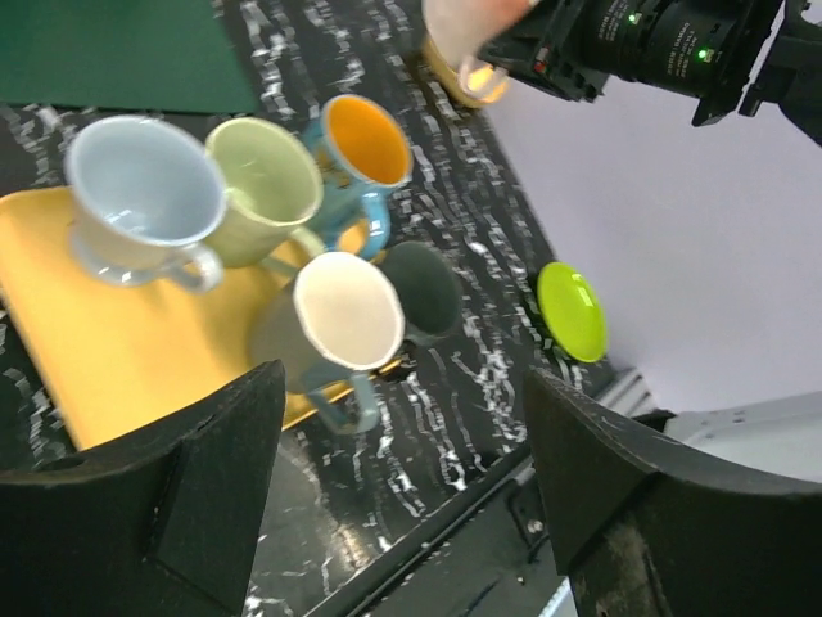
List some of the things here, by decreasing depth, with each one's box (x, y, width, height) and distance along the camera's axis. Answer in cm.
1. lime green plate: [537, 262, 71, 100]; 73.1 cm
2. yellow bowl: [423, 36, 86, 72]; 72.4 cm
3. dark green cup: [378, 242, 84, 106]; 46.5 cm
4. dark green mat: [0, 0, 258, 113]; 45.0 cm
5. light blue cup: [302, 95, 110, 165]; 44.6 cm
6. light green mug: [204, 118, 121, 156]; 41.2 cm
7. yellow tray: [0, 188, 286, 262]; 33.4 cm
8. light blue cup: [249, 252, 156, 182]; 33.1 cm
9. white and gray mug: [66, 116, 160, 177]; 32.8 cm

